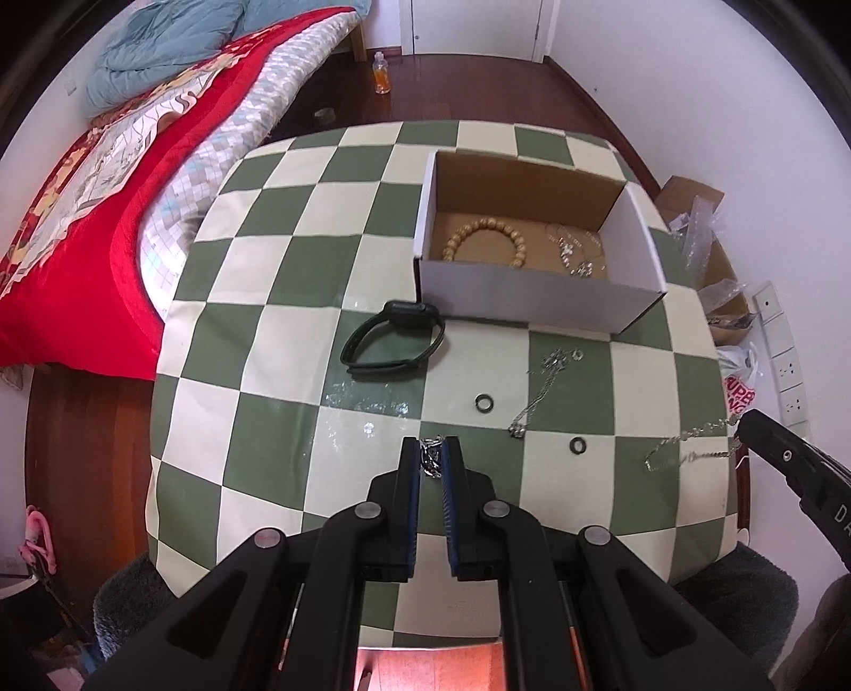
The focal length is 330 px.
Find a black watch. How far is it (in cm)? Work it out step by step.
Pixel: (403, 315)
Edges: (391, 300), (393, 372)
Span in the image = sqrt((393 - 391)^2 + (372 - 300)^2) = 72 px
Physical span ≈ 5.1 cm
Depth = focal length * physical span / span in the image = 330 * 5.1 / 72 = 23.4 cm
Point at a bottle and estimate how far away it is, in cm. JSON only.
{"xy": [382, 85], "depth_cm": 114.0}
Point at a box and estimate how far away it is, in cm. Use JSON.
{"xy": [465, 185], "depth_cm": 26.3}
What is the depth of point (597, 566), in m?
0.055
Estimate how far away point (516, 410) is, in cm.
23.2
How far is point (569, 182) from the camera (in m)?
0.241
